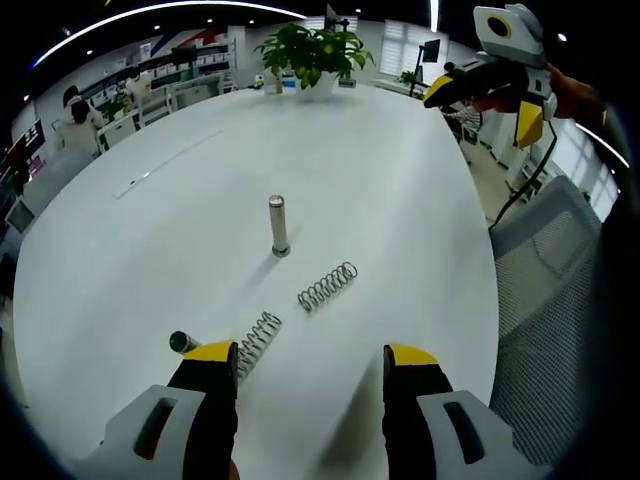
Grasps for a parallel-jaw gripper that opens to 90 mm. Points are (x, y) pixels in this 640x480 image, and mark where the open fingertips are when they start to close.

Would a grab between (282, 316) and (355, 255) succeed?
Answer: Yes

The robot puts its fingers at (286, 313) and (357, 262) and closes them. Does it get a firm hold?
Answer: Yes

